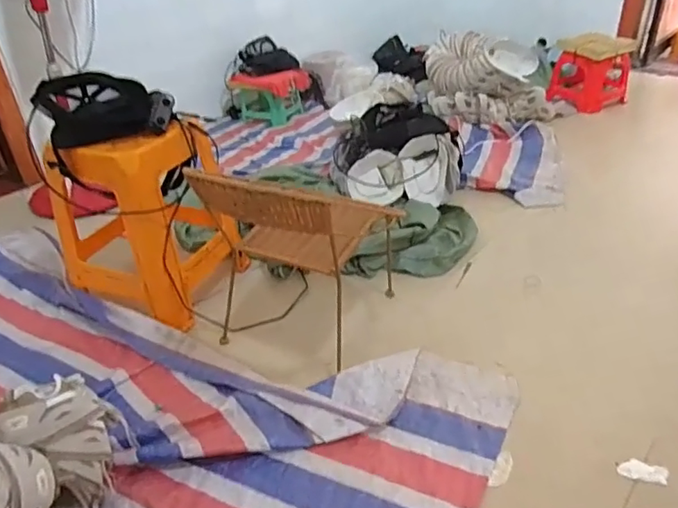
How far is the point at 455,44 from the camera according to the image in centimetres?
245.2

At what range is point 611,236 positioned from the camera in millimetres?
1745

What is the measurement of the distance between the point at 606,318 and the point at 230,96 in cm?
198.2

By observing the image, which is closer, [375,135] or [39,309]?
[39,309]

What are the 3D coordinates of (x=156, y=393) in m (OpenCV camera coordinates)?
(-0.409, 0.314, 1.202)

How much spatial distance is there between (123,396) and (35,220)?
103.3 cm

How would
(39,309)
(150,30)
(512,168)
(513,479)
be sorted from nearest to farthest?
(513,479) → (39,309) → (512,168) → (150,30)

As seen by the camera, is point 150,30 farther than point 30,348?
Yes

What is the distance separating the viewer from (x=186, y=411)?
3.755ft

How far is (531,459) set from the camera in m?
1.03

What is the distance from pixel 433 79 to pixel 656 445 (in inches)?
72.61

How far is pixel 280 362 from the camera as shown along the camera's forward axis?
125.3 cm

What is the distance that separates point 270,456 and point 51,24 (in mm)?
1587

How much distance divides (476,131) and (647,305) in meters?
1.10

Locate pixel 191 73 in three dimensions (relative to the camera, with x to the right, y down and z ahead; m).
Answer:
(-0.718, -0.880, 2.620)

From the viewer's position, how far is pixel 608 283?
153.3 centimetres

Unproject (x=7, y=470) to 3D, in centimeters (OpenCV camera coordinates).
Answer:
(-46.6, 30.4, 75.2)

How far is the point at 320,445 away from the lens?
1.06m

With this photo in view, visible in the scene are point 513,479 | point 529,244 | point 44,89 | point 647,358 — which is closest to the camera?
point 513,479

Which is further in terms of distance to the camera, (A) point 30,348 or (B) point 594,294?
(B) point 594,294

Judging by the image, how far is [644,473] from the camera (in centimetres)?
99.3

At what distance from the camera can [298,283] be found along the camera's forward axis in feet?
5.01

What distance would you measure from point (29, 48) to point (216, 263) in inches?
47.88
